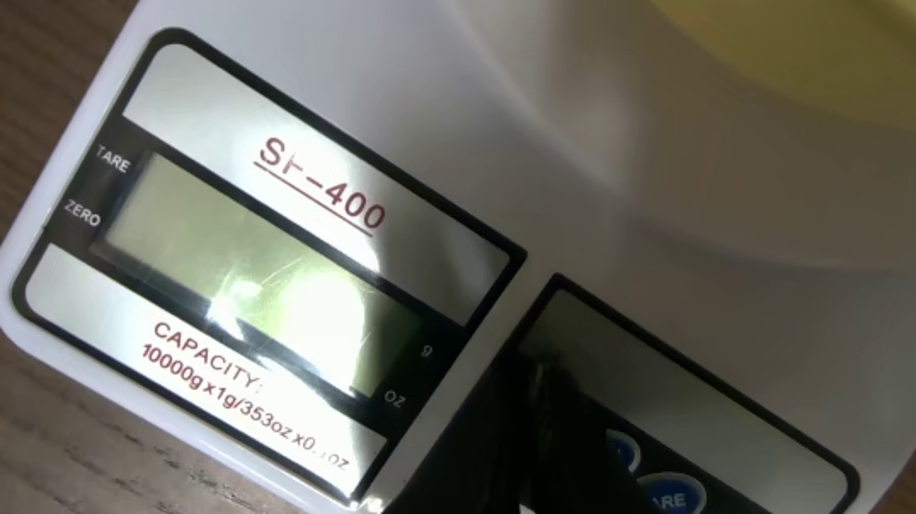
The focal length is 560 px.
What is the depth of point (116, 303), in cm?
9.0
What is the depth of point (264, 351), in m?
0.092
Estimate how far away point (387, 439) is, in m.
0.095
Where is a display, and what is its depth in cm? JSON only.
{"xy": [271, 269], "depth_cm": 9.0}
